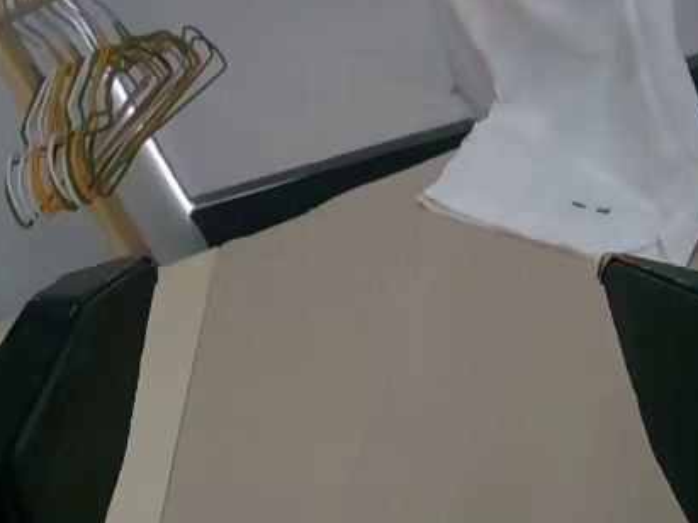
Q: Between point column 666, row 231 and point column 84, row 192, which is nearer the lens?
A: point column 666, row 231
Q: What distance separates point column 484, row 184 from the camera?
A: about 61.9 cm
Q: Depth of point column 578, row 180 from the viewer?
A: about 56.9 cm
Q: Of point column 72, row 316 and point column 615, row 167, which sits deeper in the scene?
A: point column 615, row 167
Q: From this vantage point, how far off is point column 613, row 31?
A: about 55.7 cm
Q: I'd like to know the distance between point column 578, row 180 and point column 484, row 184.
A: about 8.4 cm
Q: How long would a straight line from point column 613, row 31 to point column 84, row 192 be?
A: about 48.1 cm
